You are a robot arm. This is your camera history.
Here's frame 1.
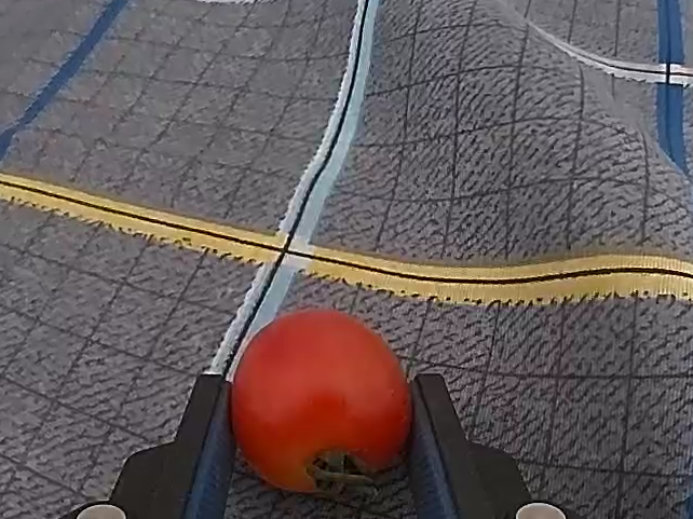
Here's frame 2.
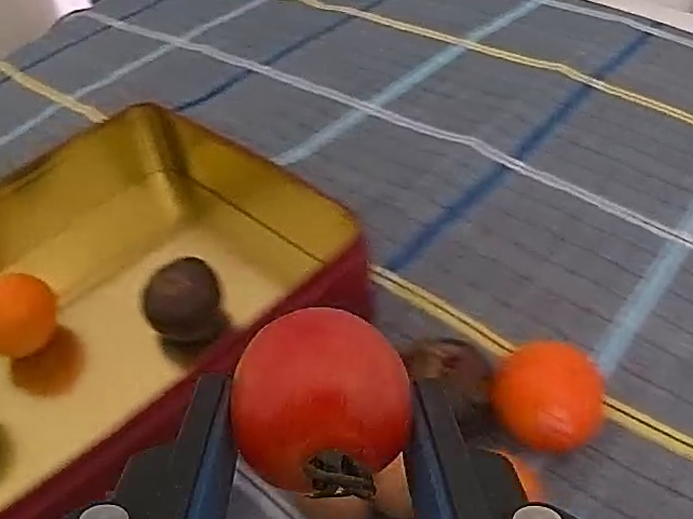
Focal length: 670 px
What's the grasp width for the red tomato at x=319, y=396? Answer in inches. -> ~1.2 inches.
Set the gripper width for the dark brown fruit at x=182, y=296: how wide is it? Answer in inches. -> ~1.4 inches.
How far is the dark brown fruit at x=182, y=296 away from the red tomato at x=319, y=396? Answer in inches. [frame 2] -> ~7.2 inches.
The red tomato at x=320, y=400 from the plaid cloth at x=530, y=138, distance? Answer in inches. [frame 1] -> ~3.2 inches.
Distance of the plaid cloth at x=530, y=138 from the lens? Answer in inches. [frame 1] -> ~5.8 inches.
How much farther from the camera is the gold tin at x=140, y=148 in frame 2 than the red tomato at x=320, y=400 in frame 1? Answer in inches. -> 10.6 inches.
